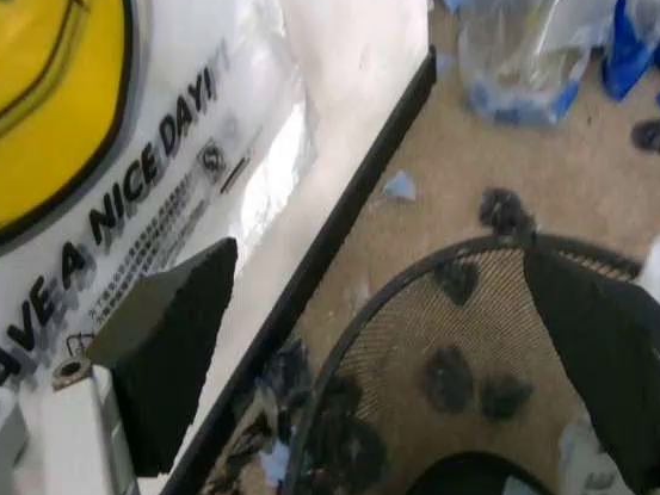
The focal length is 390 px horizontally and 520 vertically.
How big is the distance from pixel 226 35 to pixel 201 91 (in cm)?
3.9

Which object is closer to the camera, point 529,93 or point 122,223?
point 122,223

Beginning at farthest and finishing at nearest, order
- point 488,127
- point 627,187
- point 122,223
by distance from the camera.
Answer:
point 488,127, point 627,187, point 122,223

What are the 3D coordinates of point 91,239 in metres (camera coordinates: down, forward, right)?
(-0.004, 0.227, -0.137)

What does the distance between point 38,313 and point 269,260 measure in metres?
0.27

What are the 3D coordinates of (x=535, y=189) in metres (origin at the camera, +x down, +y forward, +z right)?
(-0.063, 0.542, 0.297)

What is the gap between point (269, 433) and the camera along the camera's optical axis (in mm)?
460

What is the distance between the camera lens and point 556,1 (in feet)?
1.85

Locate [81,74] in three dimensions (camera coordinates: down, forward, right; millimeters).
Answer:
(-69, 210, -131)

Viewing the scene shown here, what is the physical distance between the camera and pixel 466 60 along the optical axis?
2.175 feet

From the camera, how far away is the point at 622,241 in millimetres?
474

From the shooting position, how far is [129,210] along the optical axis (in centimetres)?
24.3

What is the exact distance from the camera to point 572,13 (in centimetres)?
56.4

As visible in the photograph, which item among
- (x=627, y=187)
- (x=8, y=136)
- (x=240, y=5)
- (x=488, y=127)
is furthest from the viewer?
(x=488, y=127)

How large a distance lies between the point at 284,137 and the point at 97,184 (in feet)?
0.51

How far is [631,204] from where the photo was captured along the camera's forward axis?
494 mm

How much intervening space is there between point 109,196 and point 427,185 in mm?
459

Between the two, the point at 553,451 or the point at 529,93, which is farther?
the point at 529,93

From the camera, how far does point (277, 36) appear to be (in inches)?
12.72

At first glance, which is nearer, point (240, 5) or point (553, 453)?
point (240, 5)

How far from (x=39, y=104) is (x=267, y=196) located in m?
0.17

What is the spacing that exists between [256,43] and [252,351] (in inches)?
10.77

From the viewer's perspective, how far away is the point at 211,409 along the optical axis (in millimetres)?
447
